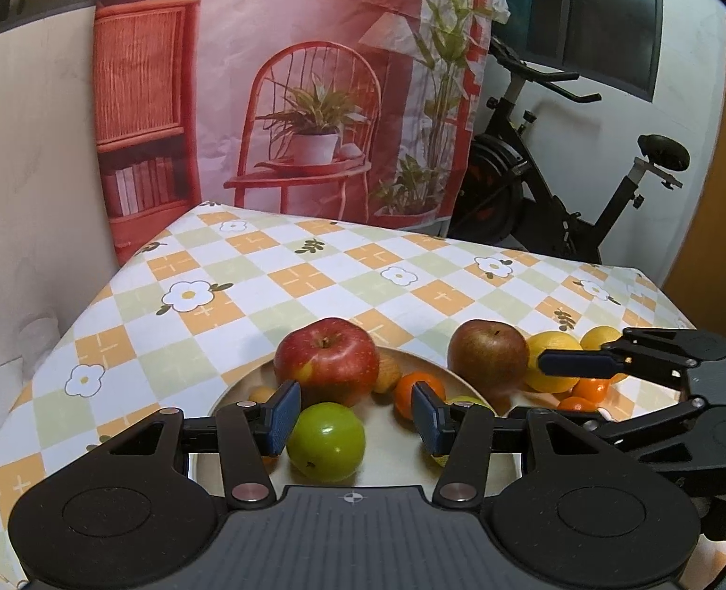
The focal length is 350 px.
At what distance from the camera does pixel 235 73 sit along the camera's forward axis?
0.599 m

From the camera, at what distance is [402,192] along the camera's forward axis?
115.2 centimetres

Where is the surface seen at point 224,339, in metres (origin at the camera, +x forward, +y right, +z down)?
(0.285, -0.118, 0.038)

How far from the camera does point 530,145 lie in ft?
4.575

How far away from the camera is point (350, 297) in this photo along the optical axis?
0.362 meters

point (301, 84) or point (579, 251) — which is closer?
point (301, 84)

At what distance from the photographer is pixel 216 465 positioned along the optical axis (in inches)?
6.69

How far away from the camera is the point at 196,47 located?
510 mm

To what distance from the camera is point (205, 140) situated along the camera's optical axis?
64.3 cm

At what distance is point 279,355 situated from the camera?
0.703 feet

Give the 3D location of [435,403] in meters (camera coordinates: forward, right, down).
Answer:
(0.117, 0.025, 0.038)

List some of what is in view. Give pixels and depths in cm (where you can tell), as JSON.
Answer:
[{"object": "beige plate", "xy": [248, 387], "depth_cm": 22.1}, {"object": "darker red apple", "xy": [487, 357], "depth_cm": 23.8}, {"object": "printed backdrop", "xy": [290, 104], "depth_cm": 73.4}, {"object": "checked floral tablecloth", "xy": [314, 279], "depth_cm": 38.3}, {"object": "exercise bike", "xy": [531, 175], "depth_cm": 120.5}, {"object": "tangerine", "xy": [405, 389]}]

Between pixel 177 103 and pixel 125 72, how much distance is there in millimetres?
136

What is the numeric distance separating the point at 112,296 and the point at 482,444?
37.5 cm

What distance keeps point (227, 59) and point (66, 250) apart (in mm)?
668

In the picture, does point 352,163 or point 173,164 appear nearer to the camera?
point 173,164

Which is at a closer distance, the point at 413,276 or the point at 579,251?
the point at 413,276

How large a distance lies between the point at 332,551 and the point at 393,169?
44.18 inches
